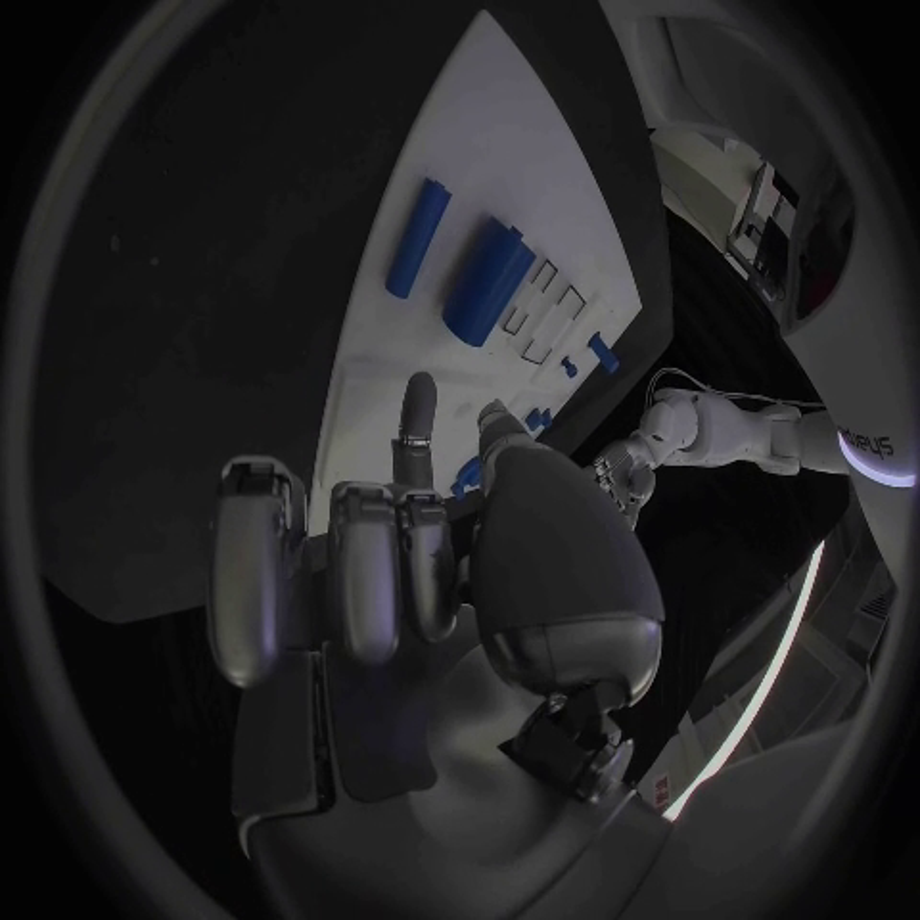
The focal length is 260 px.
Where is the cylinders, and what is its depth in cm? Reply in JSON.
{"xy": [489, 282], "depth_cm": 13.2}
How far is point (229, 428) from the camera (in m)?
0.135
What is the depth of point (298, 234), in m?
0.090
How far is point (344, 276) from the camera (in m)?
0.118
